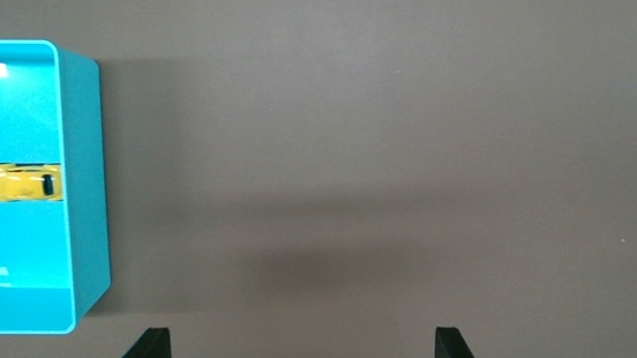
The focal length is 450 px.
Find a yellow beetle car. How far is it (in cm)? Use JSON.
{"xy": [25, 184], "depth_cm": 55.1}
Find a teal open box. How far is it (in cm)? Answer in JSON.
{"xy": [83, 184], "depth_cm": 51.6}
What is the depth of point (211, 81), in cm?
56.0
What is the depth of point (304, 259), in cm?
59.2
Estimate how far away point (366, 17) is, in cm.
55.0
